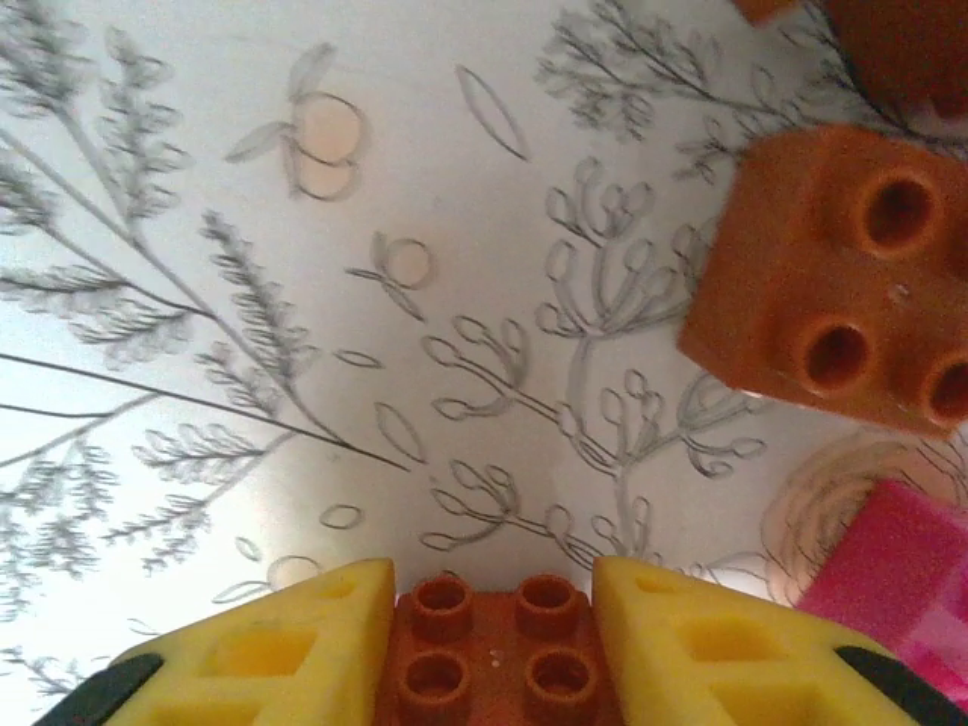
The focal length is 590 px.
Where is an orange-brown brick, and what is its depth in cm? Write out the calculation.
Pixel: (832, 301)
Edge pixels: (815, 407), (883, 137)
Size in pixels = √((883 − 815)² + (407 − 137)²) = 278 px
True size ≈ 3.1 cm
Distance = focal length × true size / size in pixels = 590 × 3.1 / 278 = 6.6 cm
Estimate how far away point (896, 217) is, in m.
0.064
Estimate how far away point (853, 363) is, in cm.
6.6
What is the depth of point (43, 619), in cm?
9.6
